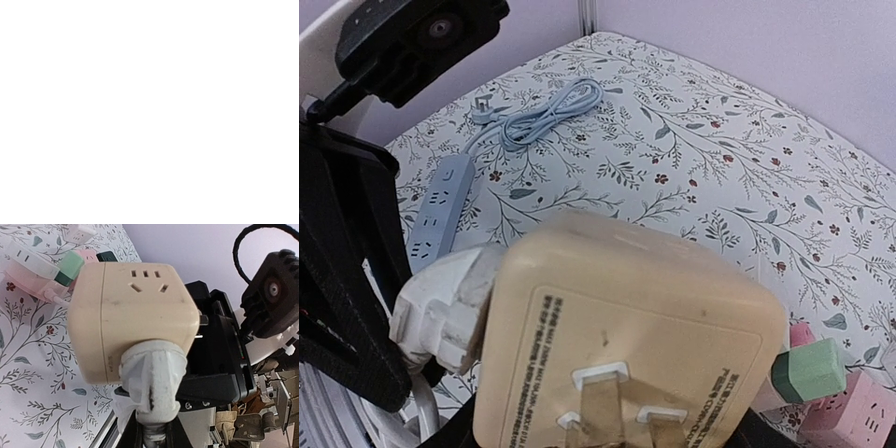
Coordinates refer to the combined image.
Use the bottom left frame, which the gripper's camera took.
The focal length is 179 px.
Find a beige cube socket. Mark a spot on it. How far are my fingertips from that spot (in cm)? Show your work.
Where the fingertips would meet: at (153, 418), depth ≈ 9.3 cm
Beige cube socket: at (134, 313), depth ≈ 7.1 cm
Ahead = object depth − fingertip depth = 7.1 − 9.3 = -2.2 cm
Right of the fingertips ≈ -0.8 cm
Down from the fingertips ≈ -5.8 cm
Total distance = √(ahead² + right² + down²) = √((-2.2)² + (-0.8)² + (-5.8)²) = 6.3 cm
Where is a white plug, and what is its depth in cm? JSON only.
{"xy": [152, 375], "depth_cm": 7.0}
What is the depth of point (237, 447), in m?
2.326
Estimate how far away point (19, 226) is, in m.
0.233
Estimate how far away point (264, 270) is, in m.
0.087
